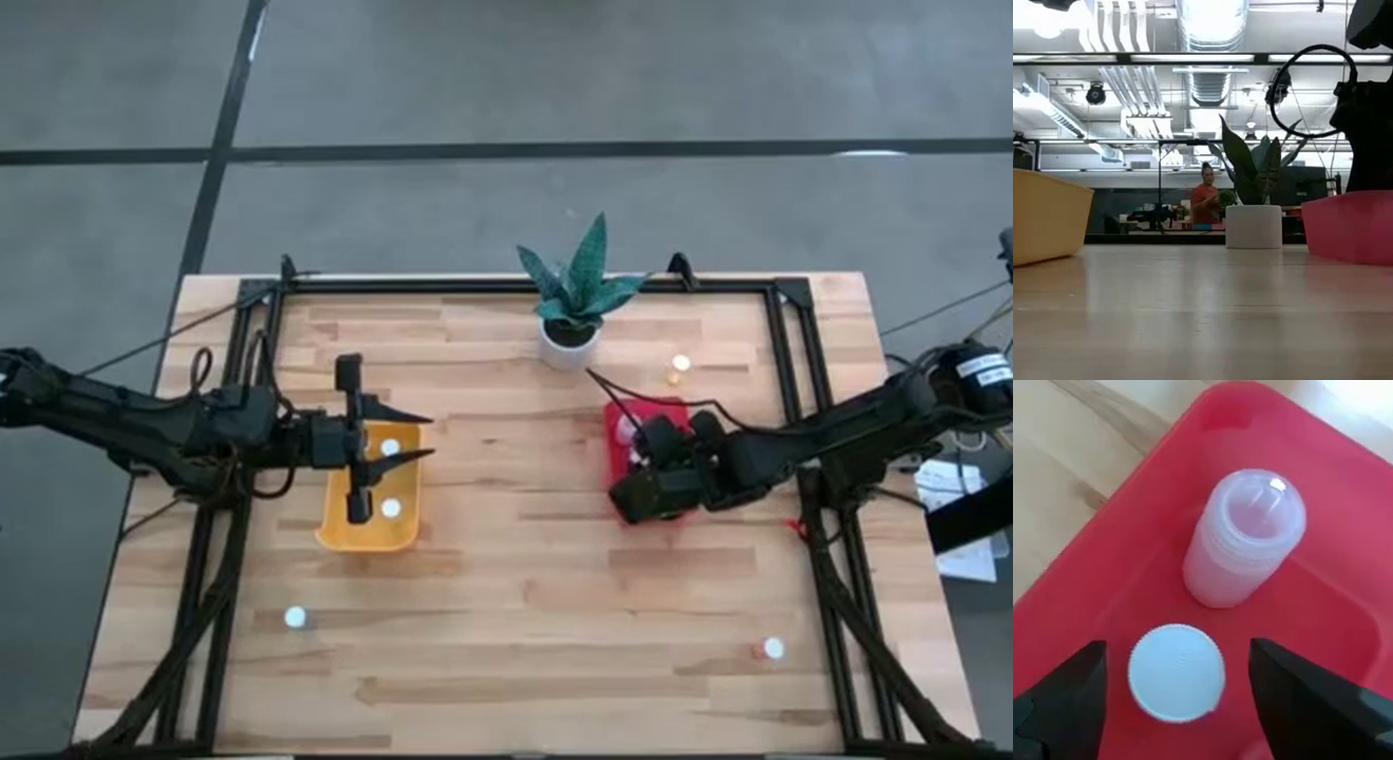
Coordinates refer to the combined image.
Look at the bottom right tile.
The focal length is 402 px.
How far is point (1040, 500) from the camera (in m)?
0.19
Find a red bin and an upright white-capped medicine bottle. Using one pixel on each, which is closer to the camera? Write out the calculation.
Red bin: pixel (1335, 619), depth ≈ 17.3 cm
Upright white-capped medicine bottle: pixel (1176, 679), depth ≈ 10.2 cm
Comparison: 10.2 < 17.3
Answer: upright white-capped medicine bottle
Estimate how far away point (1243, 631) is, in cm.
17.1
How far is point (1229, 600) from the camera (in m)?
0.16
